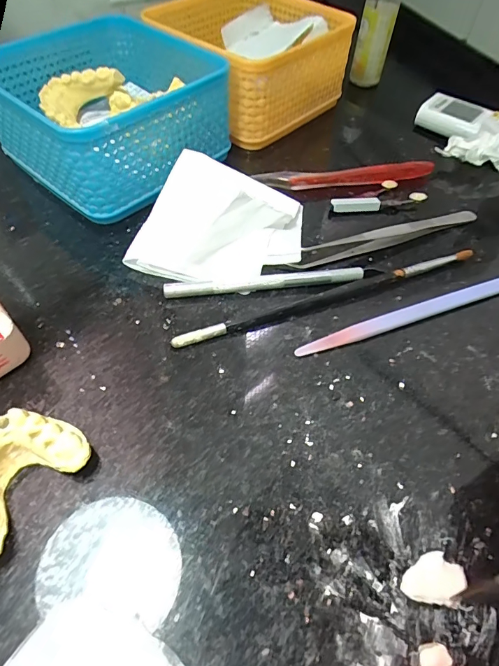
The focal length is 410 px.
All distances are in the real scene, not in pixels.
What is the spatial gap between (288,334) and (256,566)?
4.32 inches

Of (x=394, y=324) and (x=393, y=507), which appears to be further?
(x=394, y=324)

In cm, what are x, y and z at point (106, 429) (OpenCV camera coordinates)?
(-6.5, 4.4, 18.8)

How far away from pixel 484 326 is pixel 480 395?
0.149ft

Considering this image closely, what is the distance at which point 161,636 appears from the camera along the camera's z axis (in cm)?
14.6

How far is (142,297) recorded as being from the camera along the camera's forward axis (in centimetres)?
23.2

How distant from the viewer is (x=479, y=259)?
25.8 cm

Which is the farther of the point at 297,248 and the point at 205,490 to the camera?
the point at 297,248

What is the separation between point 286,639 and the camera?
5.76 inches

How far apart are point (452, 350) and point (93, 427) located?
0.185m

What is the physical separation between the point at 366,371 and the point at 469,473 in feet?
0.206

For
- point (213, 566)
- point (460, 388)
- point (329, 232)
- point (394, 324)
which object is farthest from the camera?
point (329, 232)

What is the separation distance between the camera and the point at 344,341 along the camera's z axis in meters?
0.218

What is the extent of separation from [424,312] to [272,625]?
6.61 inches

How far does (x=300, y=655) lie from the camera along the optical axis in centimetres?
14.4

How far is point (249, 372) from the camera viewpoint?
207 mm

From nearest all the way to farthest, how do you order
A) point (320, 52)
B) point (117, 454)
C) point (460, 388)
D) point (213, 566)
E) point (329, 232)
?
1. point (213, 566)
2. point (117, 454)
3. point (460, 388)
4. point (329, 232)
5. point (320, 52)

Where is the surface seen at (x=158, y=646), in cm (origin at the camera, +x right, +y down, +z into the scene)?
(-3.1, 10.8, 14.5)

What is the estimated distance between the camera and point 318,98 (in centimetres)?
33.7

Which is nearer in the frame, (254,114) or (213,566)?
(213,566)

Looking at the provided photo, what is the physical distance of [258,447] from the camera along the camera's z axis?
186 millimetres

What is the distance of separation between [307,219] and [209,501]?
0.188m

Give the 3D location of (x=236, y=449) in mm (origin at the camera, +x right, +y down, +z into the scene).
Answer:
(-6, 52, 185)
